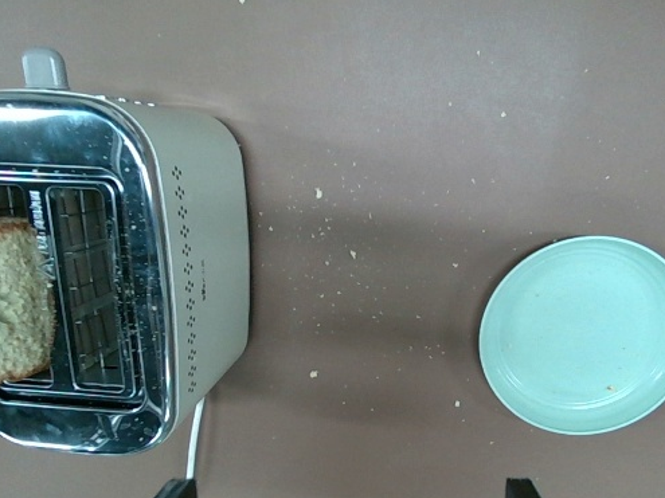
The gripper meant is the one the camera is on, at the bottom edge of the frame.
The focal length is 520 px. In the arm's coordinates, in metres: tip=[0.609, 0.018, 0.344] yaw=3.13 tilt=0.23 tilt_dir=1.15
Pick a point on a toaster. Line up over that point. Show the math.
Toaster: at (126, 254)
Where the gripper would land: (408, 248)
Offset right in the image ≈ -0.169 m
Offset up in the image ≈ 0.037 m
Image right, in the arm's axes = (cos(yaw), sin(yaw)) = (cos(3.13), sin(3.13)) = (-1.000, 0.012)
Image up, in the arm's axes = (-sin(yaw), cos(yaw)) = (-0.012, -1.000)
Move = offset right · image right + offset up · image up = -0.169 · (-1.000, 0.012) + 0.037 · (-0.012, -1.000) = (0.169, -0.039) m
Target = tip + move = (0.609, 0.018) + (0.169, -0.039) = (0.778, -0.021) m
Distance to move = √(0.169² + (-0.039)²) = 0.173 m
Lined up already (within 0.02 m)? 0.173 ≥ 0.02, so no
